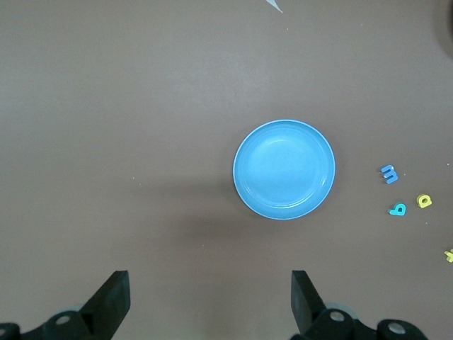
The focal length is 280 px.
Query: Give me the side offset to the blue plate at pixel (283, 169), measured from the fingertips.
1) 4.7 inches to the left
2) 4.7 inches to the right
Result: 2
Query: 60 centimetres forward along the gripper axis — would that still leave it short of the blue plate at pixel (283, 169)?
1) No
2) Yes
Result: 1
